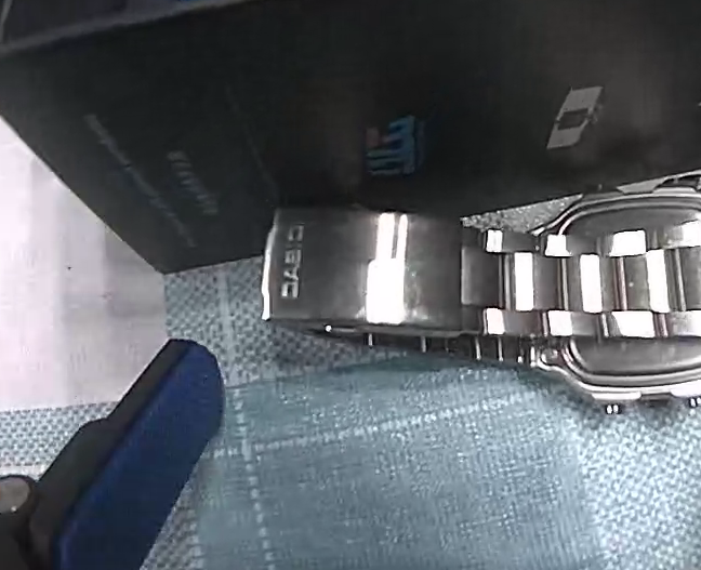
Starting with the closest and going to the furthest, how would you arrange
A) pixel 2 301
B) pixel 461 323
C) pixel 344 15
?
pixel 344 15
pixel 461 323
pixel 2 301

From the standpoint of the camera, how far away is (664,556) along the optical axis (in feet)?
0.354

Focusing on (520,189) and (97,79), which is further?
(520,189)

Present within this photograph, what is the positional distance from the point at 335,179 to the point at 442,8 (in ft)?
0.133

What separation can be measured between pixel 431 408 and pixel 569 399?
2.6 cm

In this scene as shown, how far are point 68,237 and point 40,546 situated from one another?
0.080 m

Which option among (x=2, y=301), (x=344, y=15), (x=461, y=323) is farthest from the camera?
(x=2, y=301)

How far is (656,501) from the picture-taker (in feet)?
0.364

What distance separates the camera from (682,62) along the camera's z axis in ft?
0.277

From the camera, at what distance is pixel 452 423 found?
0.391 feet

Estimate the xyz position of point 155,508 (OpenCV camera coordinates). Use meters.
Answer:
(-0.031, 0.035, 0.096)

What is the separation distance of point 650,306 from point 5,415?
0.128 meters

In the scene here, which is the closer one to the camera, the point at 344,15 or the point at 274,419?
the point at 344,15

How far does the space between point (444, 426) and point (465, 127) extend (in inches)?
2.17

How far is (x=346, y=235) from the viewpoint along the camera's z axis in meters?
0.105

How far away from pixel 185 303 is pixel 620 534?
0.304ft

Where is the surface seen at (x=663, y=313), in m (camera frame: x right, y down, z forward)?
(0.051, 0.006, 0.101)

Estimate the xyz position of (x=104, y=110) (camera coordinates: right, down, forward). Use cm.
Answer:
(-3.1, -2.0, 7.6)

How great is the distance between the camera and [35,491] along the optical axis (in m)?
0.079

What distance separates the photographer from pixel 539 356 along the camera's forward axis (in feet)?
0.368

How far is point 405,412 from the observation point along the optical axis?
12.0 cm

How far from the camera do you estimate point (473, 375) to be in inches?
4.78

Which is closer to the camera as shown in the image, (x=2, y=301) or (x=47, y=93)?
(x=47, y=93)
